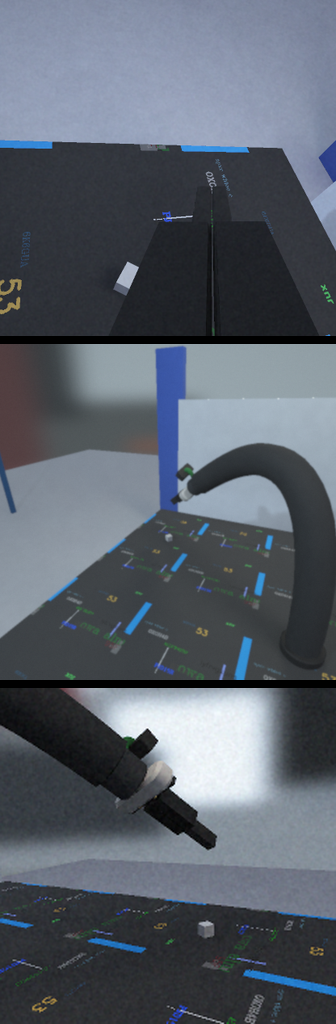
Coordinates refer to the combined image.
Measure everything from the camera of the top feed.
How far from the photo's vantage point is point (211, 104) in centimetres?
165.9

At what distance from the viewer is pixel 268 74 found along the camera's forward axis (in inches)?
80.93

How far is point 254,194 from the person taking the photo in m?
0.39

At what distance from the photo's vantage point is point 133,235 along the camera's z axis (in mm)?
313

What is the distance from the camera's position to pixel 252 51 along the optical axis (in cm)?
220.4

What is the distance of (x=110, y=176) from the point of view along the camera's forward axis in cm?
34.9

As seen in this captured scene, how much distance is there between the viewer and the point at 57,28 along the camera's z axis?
1.69 meters

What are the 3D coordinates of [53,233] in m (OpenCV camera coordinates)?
(-0.106, 0.061, 0.295)

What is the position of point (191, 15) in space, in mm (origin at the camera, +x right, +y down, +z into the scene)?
(186, -1175, 2268)

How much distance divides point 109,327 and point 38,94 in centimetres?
129.4

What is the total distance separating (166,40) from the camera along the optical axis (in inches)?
76.29

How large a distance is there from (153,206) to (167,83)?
56.19 inches

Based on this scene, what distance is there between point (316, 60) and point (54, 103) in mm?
2185

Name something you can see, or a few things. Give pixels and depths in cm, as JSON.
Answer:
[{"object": "cube", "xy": [126, 278], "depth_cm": 26.6}]
